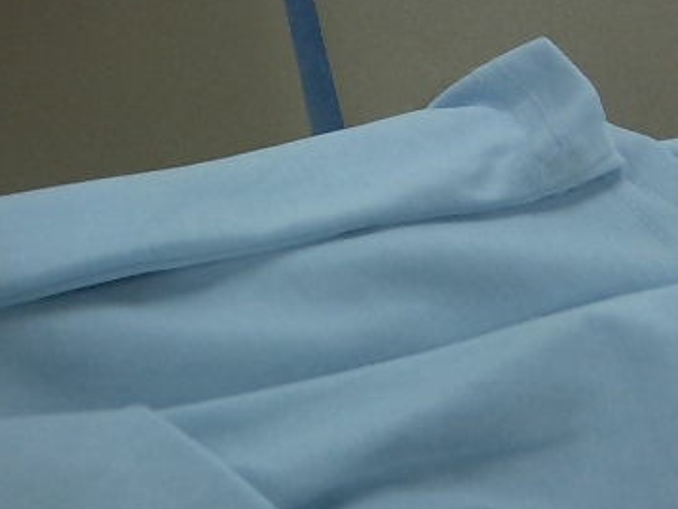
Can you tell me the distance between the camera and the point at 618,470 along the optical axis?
0.196 meters

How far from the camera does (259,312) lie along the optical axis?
22.0 centimetres

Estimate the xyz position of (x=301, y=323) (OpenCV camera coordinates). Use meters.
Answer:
(-0.009, 0.017, 0.218)

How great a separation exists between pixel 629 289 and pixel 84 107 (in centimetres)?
17.0

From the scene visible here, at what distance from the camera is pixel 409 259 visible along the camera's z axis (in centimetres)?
22.5

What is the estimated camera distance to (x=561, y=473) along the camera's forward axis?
7.77 inches

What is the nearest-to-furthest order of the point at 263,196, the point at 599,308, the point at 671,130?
the point at 599,308, the point at 263,196, the point at 671,130

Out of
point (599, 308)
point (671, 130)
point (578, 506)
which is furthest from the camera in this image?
point (671, 130)

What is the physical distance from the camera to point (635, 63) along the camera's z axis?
0.921 ft

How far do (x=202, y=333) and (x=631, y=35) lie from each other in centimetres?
17.7

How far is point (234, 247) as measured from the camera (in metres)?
0.230

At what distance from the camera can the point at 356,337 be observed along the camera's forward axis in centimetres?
21.6

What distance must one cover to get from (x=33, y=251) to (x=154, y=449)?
64 millimetres

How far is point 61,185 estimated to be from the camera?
0.837 feet

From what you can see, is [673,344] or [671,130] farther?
[671,130]

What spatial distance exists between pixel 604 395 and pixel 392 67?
0.130 metres

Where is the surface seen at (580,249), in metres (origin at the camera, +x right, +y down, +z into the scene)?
(0.063, -0.001, 0.227)

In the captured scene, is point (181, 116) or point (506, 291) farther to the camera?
point (181, 116)

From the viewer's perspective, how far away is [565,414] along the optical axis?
7.89 inches

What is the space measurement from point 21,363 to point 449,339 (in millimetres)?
102

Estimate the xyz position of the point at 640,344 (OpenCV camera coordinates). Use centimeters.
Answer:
(7.2, 2.1, 20.7)

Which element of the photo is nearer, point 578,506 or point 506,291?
point 578,506
